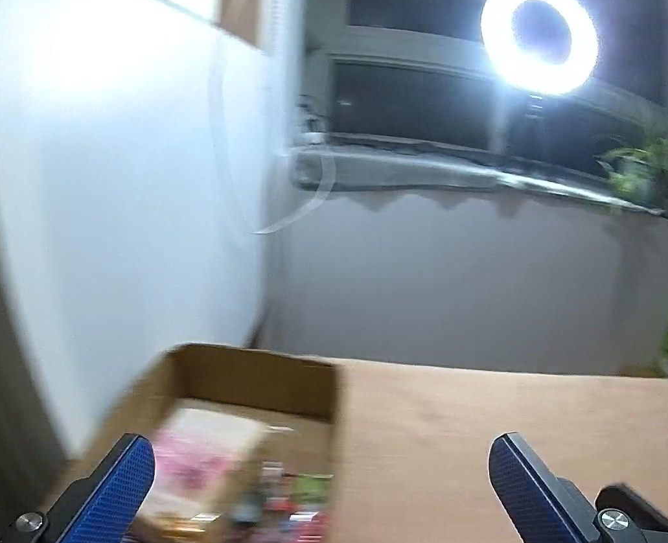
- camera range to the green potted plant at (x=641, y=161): 68cm.
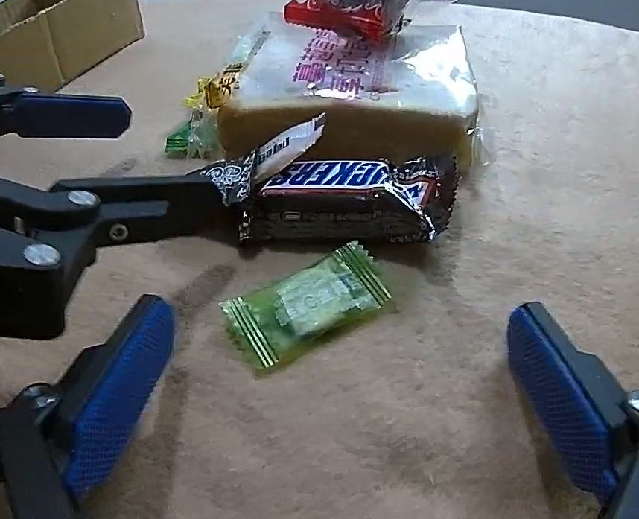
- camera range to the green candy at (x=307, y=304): 14cm.
